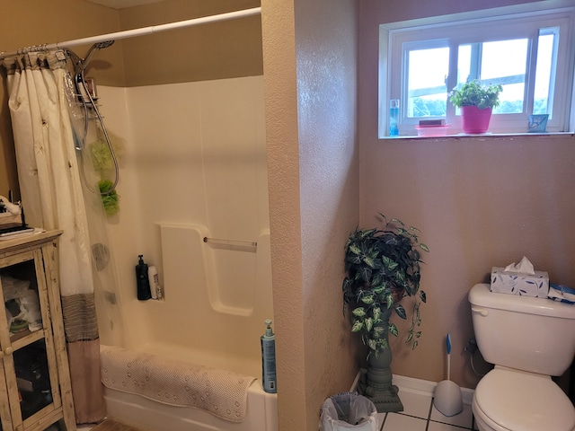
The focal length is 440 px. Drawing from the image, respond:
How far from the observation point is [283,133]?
4.81 ft

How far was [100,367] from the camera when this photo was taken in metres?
2.10

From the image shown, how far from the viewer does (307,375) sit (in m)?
1.64

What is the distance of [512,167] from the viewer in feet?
6.42

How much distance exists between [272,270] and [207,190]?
3.45ft

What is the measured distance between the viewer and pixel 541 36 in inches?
78.5

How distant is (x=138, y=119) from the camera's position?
2621 mm

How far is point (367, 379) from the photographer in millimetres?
2307

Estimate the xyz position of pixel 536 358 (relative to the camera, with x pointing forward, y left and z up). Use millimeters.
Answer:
(1842, -1055, -606)

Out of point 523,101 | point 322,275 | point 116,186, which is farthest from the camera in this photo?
point 116,186

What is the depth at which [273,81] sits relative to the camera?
144cm

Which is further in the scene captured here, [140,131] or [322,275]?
[140,131]

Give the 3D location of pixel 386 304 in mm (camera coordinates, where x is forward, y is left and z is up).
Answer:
(1966, -448, -404)

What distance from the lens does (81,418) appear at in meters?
2.09

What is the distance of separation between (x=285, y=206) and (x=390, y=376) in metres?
1.25

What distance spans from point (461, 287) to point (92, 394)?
73.3 inches

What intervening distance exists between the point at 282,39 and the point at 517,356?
63.9 inches

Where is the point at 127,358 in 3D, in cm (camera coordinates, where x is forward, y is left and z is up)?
(205, 75, -67)

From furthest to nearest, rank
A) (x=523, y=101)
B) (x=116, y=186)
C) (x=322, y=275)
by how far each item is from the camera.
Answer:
1. (x=116, y=186)
2. (x=523, y=101)
3. (x=322, y=275)

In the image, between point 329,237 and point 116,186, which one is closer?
point 329,237

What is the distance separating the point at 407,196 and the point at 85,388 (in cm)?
181

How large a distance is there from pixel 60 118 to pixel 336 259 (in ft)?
4.56

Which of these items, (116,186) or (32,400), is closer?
(32,400)
